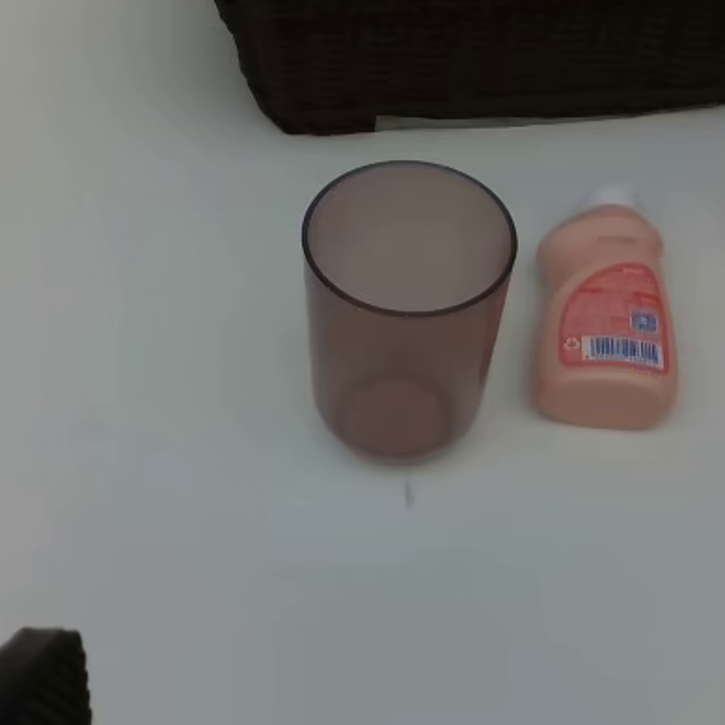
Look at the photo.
Input: Moving right, would the pink bottle be retreating from the gripper?
Output: Yes
Input: Is the mauve cup at most 5cm off-axis relative to the gripper?
Output: Yes
Input: In the image, should the pink bottle move up or down to reach the mauve cup?
Output: Up
